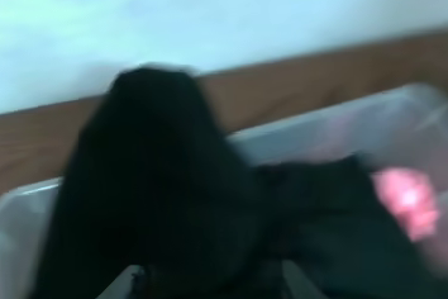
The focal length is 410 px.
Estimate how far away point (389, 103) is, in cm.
38.0
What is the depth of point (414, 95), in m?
0.377
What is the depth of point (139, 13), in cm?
43.8
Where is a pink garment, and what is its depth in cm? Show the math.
Location: (404, 188)
Opposite edges: (394, 169), (427, 235)
Size in pixels = √((427 − 394)² + (235 − 169)²) = 74 px
Physical size ≈ 6.4 cm
Distance = focal length × physical size ÷ size in pixels = 410 × 6.4 ÷ 74 = 35.5 cm
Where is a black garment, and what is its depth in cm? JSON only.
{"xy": [167, 207], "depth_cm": 27.5}
